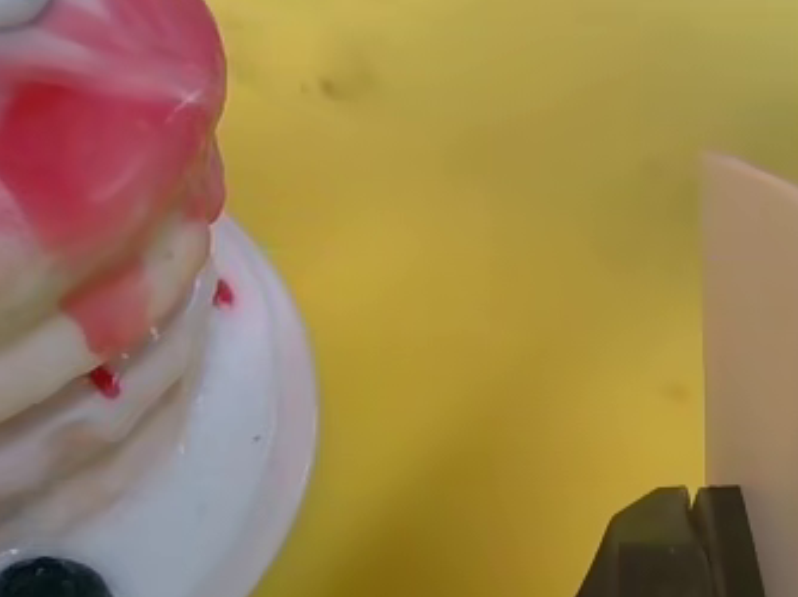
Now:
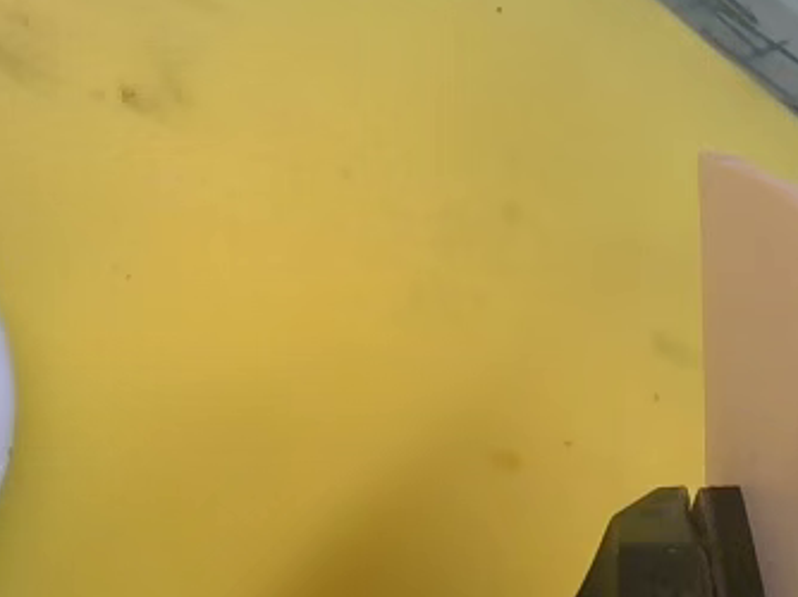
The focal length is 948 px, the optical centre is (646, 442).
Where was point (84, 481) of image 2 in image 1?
[356, 422]
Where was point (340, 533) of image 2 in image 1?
[555, 457]
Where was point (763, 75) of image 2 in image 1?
out of view
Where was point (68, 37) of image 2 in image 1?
[267, 36]
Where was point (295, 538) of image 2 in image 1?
[522, 463]
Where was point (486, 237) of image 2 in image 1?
[632, 191]
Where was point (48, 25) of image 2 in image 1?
[251, 27]
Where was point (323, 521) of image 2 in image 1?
[541, 448]
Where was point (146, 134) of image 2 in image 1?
[345, 120]
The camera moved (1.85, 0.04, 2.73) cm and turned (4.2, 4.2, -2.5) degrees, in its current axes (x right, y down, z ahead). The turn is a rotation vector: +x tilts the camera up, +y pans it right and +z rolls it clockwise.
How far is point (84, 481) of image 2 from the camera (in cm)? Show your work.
Same point in image 1: (356, 422)
Lens distortion: too large to triangulate
Depth ≈ 13.7 cm
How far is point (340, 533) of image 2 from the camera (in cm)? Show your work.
Same point in image 1: (555, 457)
Lens distortion: small
With the camera's turn undone = (555, 457) rotated by (-4.2, -4.2, 2.5) degrees = (482, 522)
Shift in x = 482 − 340 = 142 px
Pixels from centre = 482 − 646 = -164 px
Depth = (focal length × move right − pixels from centre × move ahead) ÷ shift = (948 × 1.85 − (-164) × 2.73) ÷ 142 = (1753.8 − (-447.72)) ÷ 142 = 2201.52 ÷ 142 = 15.5 cm
